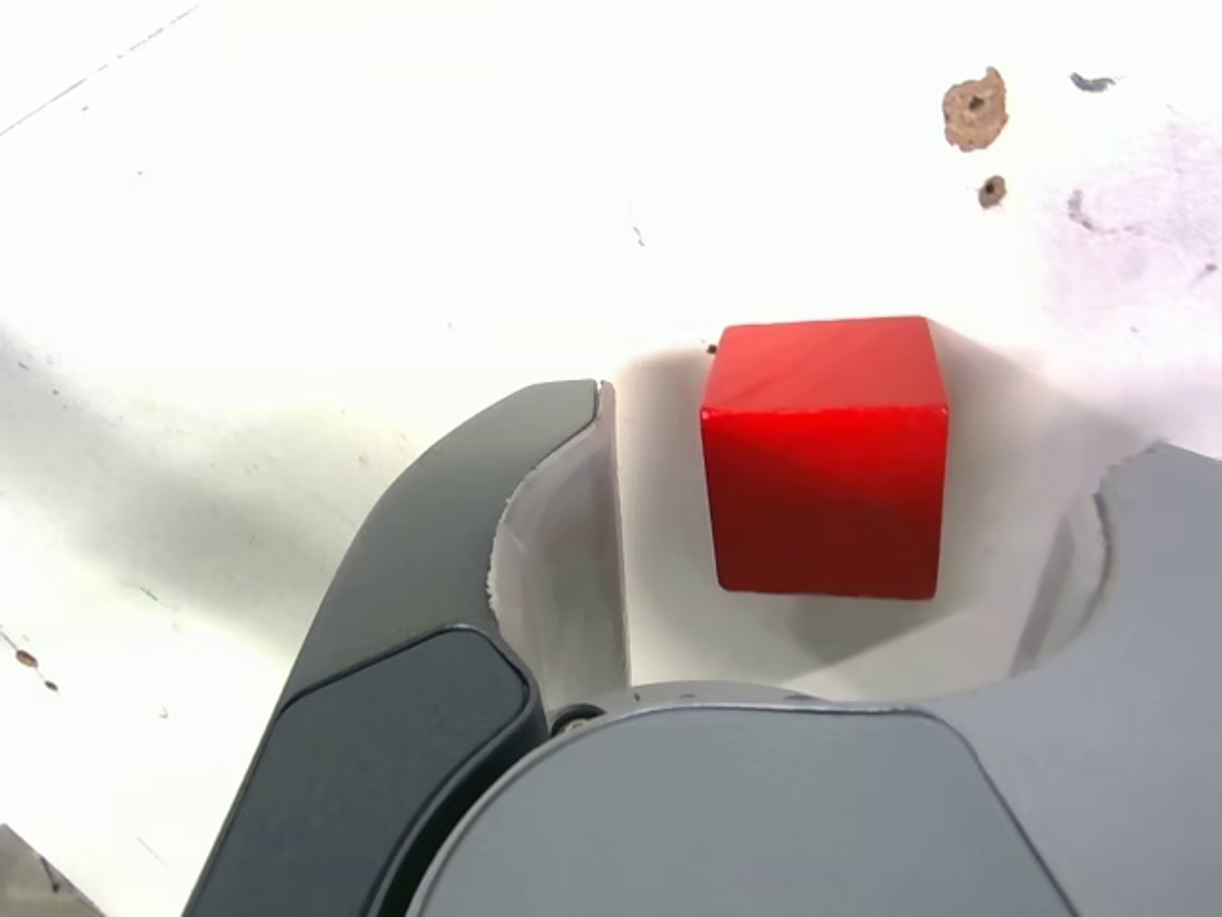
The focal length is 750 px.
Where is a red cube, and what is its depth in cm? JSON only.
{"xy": [825, 415], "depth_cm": 12.1}
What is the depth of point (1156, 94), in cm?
11.9
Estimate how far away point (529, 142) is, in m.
0.149
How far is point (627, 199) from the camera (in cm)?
15.0
